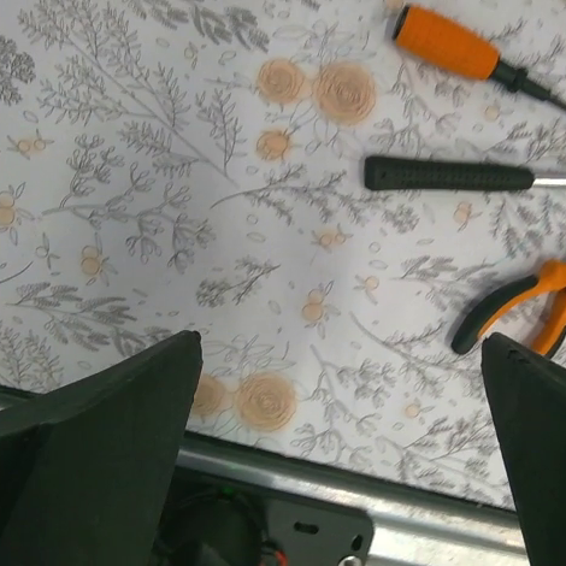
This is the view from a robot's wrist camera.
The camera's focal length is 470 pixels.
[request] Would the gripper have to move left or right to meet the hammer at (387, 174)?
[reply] Right
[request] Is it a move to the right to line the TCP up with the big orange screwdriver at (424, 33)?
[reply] Yep
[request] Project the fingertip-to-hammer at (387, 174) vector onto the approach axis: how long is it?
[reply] 14.9 cm
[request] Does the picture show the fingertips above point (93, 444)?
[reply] Yep
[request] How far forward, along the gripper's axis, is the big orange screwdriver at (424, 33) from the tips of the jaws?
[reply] 20.4 cm
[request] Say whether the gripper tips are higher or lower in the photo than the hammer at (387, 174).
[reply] Lower
